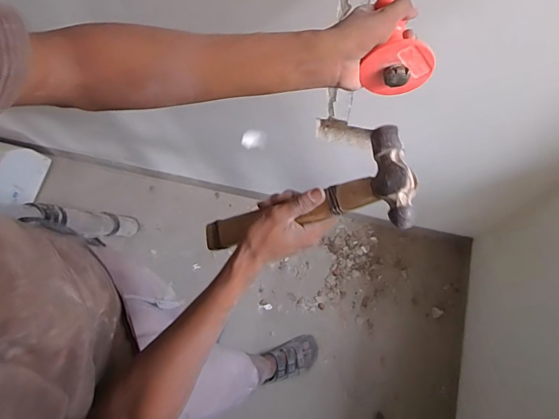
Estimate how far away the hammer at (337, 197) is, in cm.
47.7
